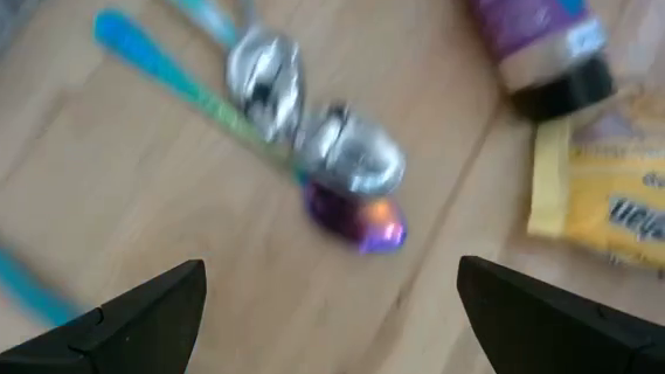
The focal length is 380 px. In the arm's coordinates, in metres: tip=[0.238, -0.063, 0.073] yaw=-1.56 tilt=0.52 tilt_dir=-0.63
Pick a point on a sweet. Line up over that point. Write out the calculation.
Sweet: pixel (616, 194)
Spot straight below the gripper: (263, 252)
Gap right in the image: about 0.178 m
Gap up in the image: about 0.028 m
Image right, in the arm's axes = (cos(yaw), sin(yaw)) = (cos(-1.56), sin(-1.56)) = (0.011, -1.000)
Image up, in the arm's axes = (-sin(yaw), cos(yaw)) = (1.000, 0.011)
Move = gap right * image right + gap up * image up = 0.178 * (0.011, -1.000) + 0.028 * (1.000, 0.011) = (0.030, -0.178) m
Target = tip + move = (0.238, -0.063) + (0.030, -0.178) = (0.268, -0.241) m
Distance to move = sqrt(0.030^2 + (-0.178)^2) = 0.181 m
Lined up to begin with (within 0.02 m)? 0.181 >= 0.02, so no
